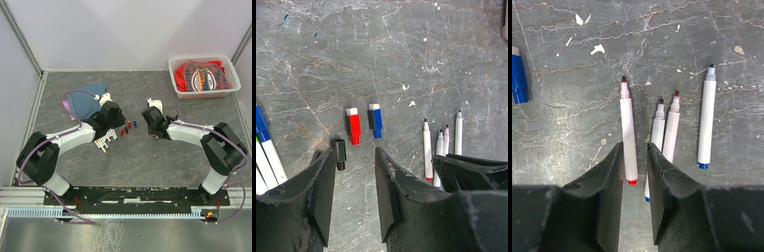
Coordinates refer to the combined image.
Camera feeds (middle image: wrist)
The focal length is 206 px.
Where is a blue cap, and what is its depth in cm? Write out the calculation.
Pixel: (375, 120)
Edges: (373, 103), (377, 138)
Size in pixels = sqrt((377 - 373)**2 + (138 - 103)**2) = 35 px
Actual size ~ 4.2 cm
Distance from the camera = focal length * actual size / size in pixels = 206 * 4.2 / 35 = 24.7 cm
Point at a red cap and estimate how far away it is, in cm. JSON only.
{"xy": [352, 124], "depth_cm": 22.3}
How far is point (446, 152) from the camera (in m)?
0.298
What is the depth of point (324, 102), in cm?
22.0
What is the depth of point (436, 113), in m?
0.295
